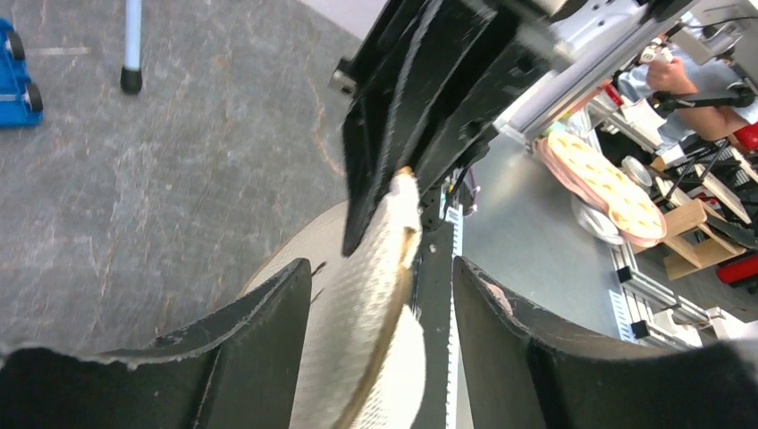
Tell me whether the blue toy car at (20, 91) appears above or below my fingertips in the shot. Above
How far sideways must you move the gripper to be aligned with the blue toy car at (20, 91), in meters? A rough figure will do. Left: 0.31 m
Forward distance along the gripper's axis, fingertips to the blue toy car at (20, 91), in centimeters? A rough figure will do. Roughly 22 cm
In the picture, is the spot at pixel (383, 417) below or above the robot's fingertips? Below
